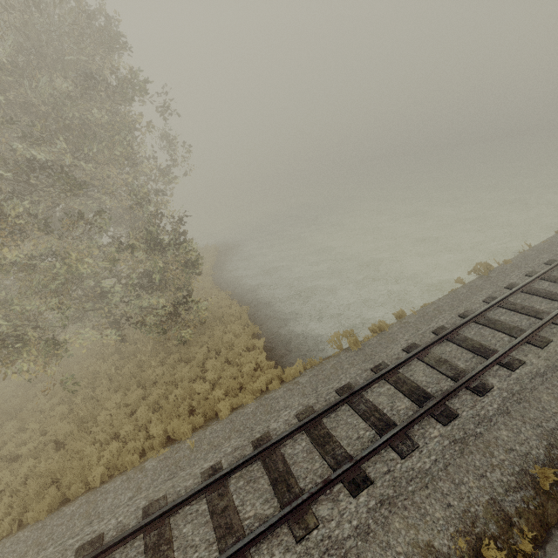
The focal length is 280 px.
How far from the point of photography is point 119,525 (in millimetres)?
6363

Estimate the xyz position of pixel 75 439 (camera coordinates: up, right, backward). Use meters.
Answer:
(-5.59, -7.08, -9.70)

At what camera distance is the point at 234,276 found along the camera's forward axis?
21.3 meters

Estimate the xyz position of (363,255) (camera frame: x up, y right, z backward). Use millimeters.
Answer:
(1746, 6125, -20312)

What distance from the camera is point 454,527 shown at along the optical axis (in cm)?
520

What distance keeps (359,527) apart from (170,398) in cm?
707

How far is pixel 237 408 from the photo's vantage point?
9211 mm

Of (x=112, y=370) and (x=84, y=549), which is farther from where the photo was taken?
(x=112, y=370)

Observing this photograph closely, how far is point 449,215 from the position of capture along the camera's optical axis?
24.7m

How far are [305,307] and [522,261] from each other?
34.0ft

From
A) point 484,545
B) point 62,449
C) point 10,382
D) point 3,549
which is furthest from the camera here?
point 10,382

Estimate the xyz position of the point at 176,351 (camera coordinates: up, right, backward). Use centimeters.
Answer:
(-346, -487, -1326)

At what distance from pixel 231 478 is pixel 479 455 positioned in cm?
568

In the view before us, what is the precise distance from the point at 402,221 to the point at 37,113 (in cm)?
2551

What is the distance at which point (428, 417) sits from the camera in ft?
23.2

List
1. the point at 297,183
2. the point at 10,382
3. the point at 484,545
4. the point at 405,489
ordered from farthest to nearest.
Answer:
the point at 297,183
the point at 10,382
the point at 405,489
the point at 484,545

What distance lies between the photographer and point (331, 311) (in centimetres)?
1410

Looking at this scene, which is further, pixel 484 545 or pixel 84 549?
pixel 84 549

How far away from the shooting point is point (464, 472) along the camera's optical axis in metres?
5.94

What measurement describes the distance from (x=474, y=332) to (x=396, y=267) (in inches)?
337

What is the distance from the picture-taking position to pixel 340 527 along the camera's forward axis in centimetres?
545

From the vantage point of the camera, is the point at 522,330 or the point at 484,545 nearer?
the point at 484,545
